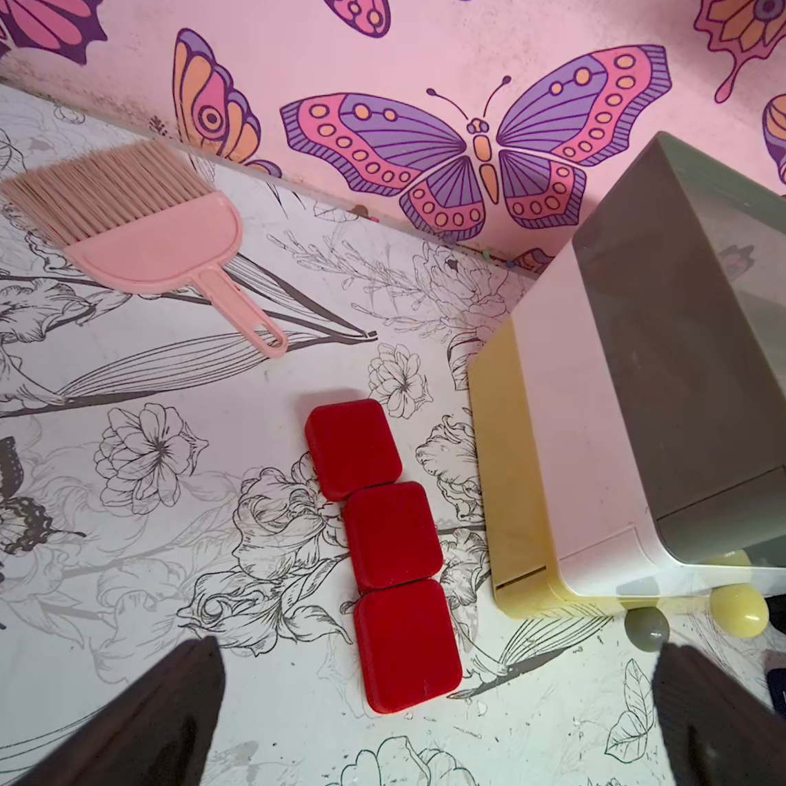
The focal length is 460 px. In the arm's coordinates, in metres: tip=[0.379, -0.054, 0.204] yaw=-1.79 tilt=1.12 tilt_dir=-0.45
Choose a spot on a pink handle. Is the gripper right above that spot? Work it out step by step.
Pink handle: at (230, 300)
Where the gripper would land: (283, 715)
Error right in the picture ≈ -0.083 m
Error up in the picture ≈ 0.237 m
Picture right, in the arm's axes = (cos(yaw), sin(yaw)) = (cos(-1.79), sin(-1.79)) = (-0.217, -0.976)
Picture up, in the arm's axes = (-sin(yaw), cos(yaw)) = (0.976, -0.217)
Move = error right × picture right + error up × picture up = -0.083 × (-0.217, -0.976) + 0.237 × (0.976, -0.217) = (0.249, 0.030) m
Goal = tip + move = (0.379, -0.054) + (0.249, 0.030) = (0.628, -0.024) m
Distance to move = √(0.249² + 0.030²) = 0.251 m
Lined up (within 0.02 m)? 0.251 ≥ 0.02, so no
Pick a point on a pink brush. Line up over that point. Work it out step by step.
Pink brush: at (143, 225)
Where the gripper would land: (283, 715)
Error right in the picture ≈ -0.150 m
Error up in the picture ≈ 0.271 m
Picture right, in the arm's axes = (cos(yaw), sin(yaw)) = (cos(-1.79), sin(-1.79)) = (-0.217, -0.976)
Picture up, in the arm's axes = (-sin(yaw), cos(yaw)) = (0.976, -0.217)
Move = error right × picture right + error up × picture up = -0.150 × (-0.217, -0.976) + 0.271 × (0.976, -0.217) = (0.297, 0.088) m
Goal = tip + move = (0.379, -0.054) + (0.297, 0.088) = (0.676, 0.034) m
Distance to move = √(0.297² + 0.088²) = 0.310 m
Lined up already (within 0.02 m)? 0.310 ≥ 0.02, so no
